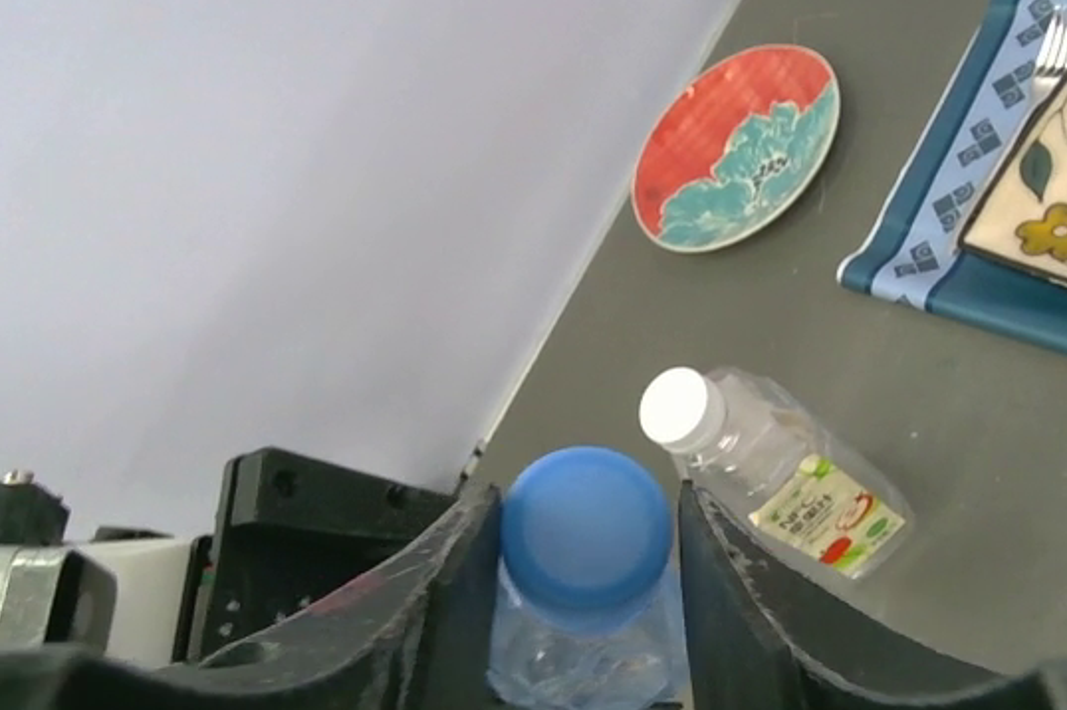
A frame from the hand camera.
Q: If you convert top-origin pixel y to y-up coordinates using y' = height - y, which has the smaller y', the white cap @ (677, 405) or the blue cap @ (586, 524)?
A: the blue cap
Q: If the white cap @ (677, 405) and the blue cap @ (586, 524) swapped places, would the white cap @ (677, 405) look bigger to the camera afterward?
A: yes
